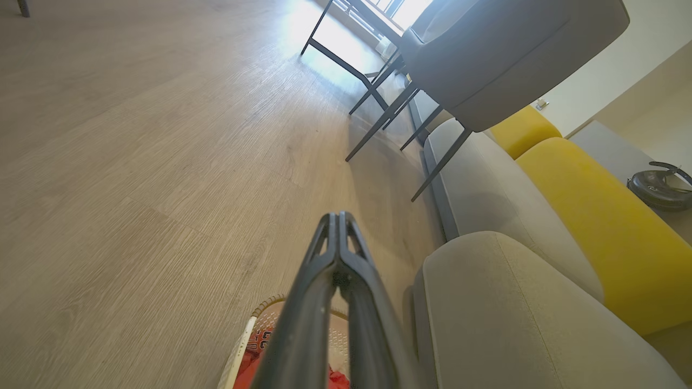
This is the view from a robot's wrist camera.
The camera is separated from point (608, 297) by 100.7 cm.
Between point (603, 312) and point (299, 51), the one that comes first in depth is point (603, 312).
From the viewpoint of this photo, point (441, 329) is 60.3 cm away.
Comparing how far point (476, 66) and point (508, 146) are from the camera, the farther is point (508, 146).
From where the picture was taken, point (50, 83) is about 59.2 cm away.
The segment joining point (476, 66) and point (508, 146) has a length of 143.7 cm.
